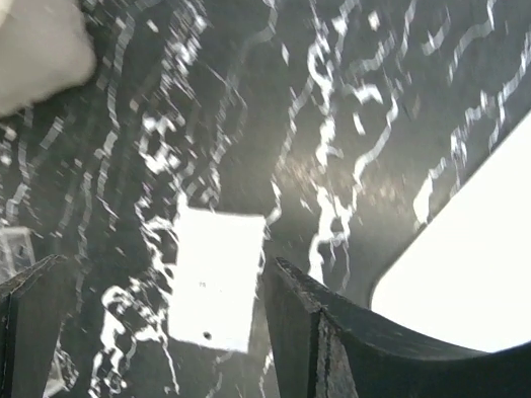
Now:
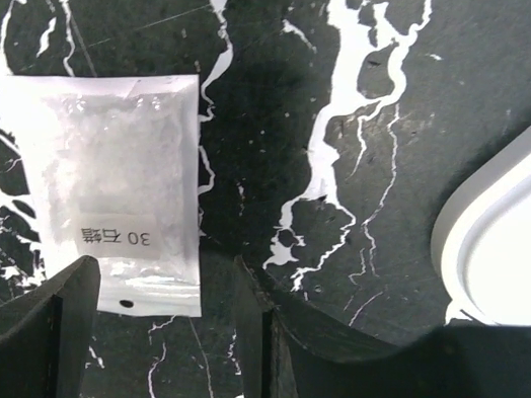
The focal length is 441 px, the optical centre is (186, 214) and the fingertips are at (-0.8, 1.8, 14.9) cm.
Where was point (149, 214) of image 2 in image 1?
[233, 280]
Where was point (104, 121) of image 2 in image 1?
[222, 230]
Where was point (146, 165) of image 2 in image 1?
[237, 253]
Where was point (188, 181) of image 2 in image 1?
[254, 264]
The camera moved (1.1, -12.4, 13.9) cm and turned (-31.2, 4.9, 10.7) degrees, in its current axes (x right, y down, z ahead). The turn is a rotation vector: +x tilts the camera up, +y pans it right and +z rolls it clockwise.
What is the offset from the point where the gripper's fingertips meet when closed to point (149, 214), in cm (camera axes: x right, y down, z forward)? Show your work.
In image 1: (233, 280)
Lens distortion: small
Without the rotation = (233, 280) rotated by (31.2, -4.9, -10.7) degrees = (185, 24)
Shift in y = 24 − 214 = -190 px
Pixels from centre = 24 − 214 = -190 px
Depth = (focal length × move down − pixels from centre × move ahead) ÷ shift = (441 × (-12.4) − (-190) × 13.9) ÷ (-190) = (-5468.4 − (-2641)) ÷ (-190) = -2827.4 ÷ (-190) = 14.9 cm
Right of the camera = (x − centre x) × depth ÷ focal length = (149 − 186) × 14.9 ÷ 441 = -1.3 cm
Down from the camera = (y − centre y) × depth ÷ focal length = (214 − 214) × 14.9 ÷ 441 = 0.0 cm
From the fingertips = (right, down, depth) − fingertips = (-1.3, 0.0, 14.9) − (-0.8, 1.8, 14.9) = (-0.5, -1.8, 0.0) cm
Would closing now pinch that exact spot? maybe
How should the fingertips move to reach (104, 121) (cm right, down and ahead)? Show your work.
In image 1: (222, 230)
Lens distortion: small
Without the rotation = (222, 230) rotated by (31.2, -4.9, -10.7) degrees = (163, -34)
Shift in y = -34 − 121 = -155 px
Pixels from centre = -34 − 214 = -248 px
Depth = (focal length × move down − pixels from centre × move ahead) ÷ shift = (441 × (-12.4) − (-248) × 13.9) ÷ (-155) = (-5468.4 − (-3447.2)) ÷ (-155) = -2021.2 ÷ (-155) = 13.0 cm
Right of the camera = (x − centre x) × depth ÷ focal length = (104 − 186) × 13.0 ÷ 441 = -2.4 cm
Down from the camera = (y − centre y) × depth ÷ focal length = (121 − 214) × 13.0 ÷ 441 = -2.7 cm
From the fingertips = (right, down, depth) − fingertips = (-2.4, -2.7, 13.0) − (-0.8, 1.8, 14.9) = (-1.6, -4.5, -1.9) cm
Would closing now pinch that exact spot? no
